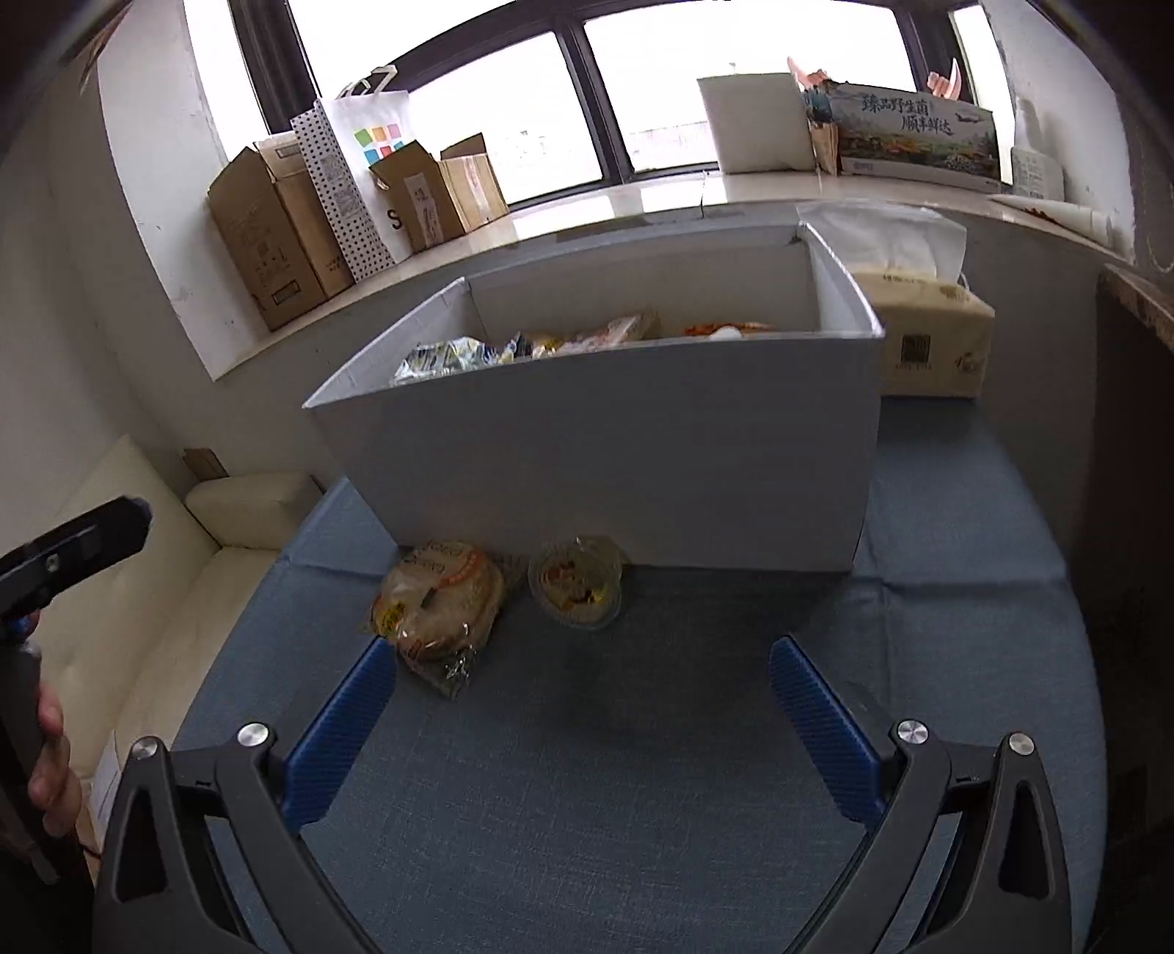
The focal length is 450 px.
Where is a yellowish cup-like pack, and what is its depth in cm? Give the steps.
Position in the image: (579, 583)
Edge pixels: (529, 581), (622, 585)
Apparent size = sqrt((622 - 529)^2 + (585 - 581)^2) = 93 px
Physical size: about 4.4 cm
Distance = focal length * physical size / apparent size = 450 * 4.4 / 93 = 21.3 cm
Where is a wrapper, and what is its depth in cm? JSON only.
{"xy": [439, 601], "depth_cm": 22.5}
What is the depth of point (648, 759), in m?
0.16
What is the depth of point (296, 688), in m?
0.23
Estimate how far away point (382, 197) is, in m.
0.64
